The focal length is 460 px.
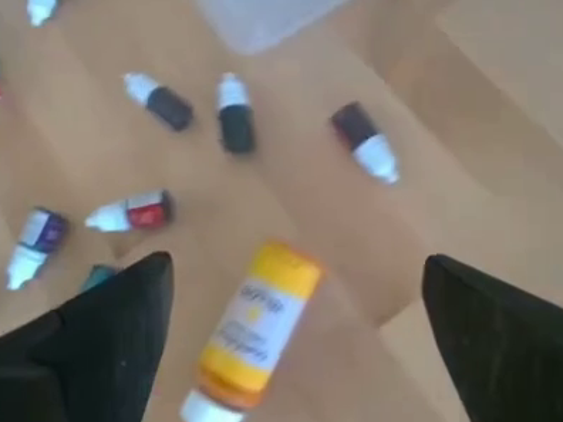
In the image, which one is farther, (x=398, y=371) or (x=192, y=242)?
(x=192, y=242)

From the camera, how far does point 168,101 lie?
0.876 feet

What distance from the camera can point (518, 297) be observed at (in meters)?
0.084

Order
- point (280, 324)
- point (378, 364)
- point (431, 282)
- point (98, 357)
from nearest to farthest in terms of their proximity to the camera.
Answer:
point (98, 357) → point (431, 282) → point (280, 324) → point (378, 364)

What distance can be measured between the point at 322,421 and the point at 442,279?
0.164 meters

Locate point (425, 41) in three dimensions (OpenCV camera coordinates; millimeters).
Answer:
(86, -101, 279)

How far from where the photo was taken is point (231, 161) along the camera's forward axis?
0.272 meters

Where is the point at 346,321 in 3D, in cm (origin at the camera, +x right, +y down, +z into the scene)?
(3.3, 5.8, 24.5)

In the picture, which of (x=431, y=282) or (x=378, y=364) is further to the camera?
(x=378, y=364)

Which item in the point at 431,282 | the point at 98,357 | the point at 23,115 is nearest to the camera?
the point at 98,357

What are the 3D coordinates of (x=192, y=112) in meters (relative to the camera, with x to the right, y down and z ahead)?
(-0.053, -0.059, 0.273)

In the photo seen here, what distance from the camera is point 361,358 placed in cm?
24.0

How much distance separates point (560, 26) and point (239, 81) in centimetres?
19.0

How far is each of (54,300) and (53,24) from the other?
0.188m

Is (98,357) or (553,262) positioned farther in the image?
(553,262)

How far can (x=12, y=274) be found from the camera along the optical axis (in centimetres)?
25.3

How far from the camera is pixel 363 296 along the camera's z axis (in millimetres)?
248

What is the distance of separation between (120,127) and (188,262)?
0.321 feet

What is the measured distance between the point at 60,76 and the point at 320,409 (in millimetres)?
260

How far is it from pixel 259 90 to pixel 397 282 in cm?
13.8

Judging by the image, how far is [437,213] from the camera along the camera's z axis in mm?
255

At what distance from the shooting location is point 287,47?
0.938ft

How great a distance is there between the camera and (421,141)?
0.265 metres
